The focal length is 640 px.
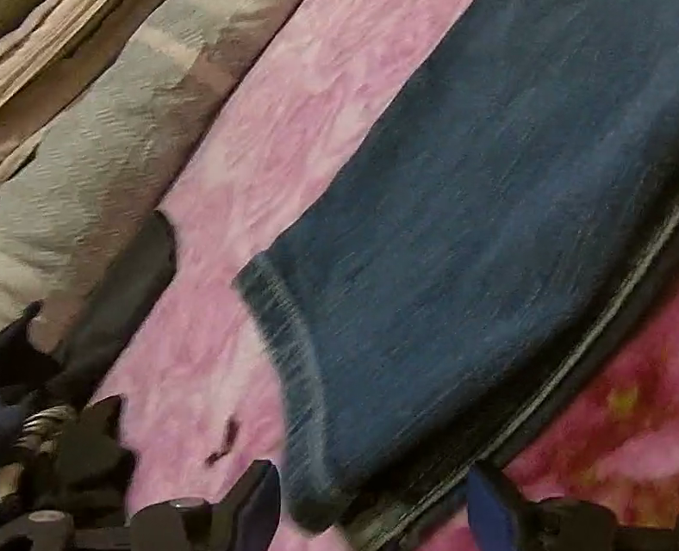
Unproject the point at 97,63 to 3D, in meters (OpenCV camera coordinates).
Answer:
(-0.296, -0.262, 0.713)

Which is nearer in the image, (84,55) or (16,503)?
(16,503)

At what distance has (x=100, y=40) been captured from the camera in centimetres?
70.6

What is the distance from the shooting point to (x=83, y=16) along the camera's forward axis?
0.69 m

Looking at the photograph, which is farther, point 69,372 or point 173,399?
point 69,372

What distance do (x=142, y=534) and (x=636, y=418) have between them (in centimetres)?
10.8

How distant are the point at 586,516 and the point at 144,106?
2.049 feet

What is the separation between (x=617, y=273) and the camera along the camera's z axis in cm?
14.7

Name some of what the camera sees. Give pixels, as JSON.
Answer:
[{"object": "jeans", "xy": [601, 182]}]

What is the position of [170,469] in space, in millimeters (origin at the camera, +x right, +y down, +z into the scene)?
(-94, 104, 330)

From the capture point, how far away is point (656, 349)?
13.7 centimetres

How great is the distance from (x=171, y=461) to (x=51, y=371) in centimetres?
24.7

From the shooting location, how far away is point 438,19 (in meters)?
0.34

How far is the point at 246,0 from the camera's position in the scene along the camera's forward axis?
0.61m

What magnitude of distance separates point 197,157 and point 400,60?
0.33 metres

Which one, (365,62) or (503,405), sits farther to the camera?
(365,62)

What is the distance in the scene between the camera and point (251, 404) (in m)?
0.29

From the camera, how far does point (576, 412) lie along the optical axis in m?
0.15
